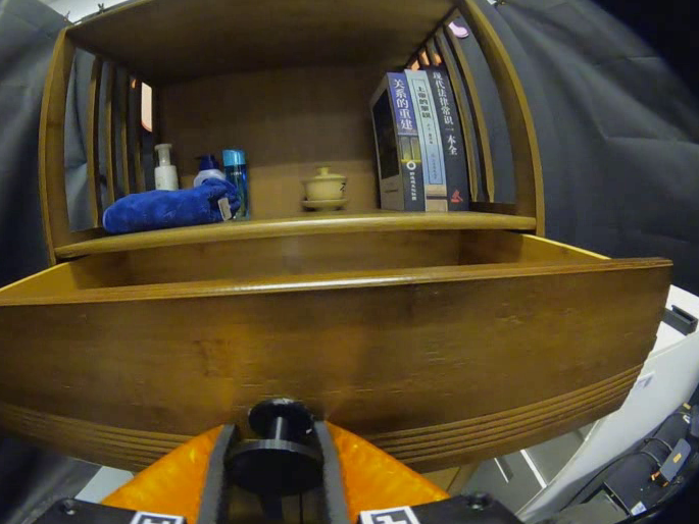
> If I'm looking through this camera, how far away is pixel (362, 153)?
27.5 inches
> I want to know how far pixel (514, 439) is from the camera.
6.2 inches
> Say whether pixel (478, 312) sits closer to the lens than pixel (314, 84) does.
yes
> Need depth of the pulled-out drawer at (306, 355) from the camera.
5.0 inches
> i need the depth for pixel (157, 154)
22.6 inches
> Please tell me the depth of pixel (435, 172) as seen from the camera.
17.8 inches
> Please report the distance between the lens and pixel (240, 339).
4.7 inches
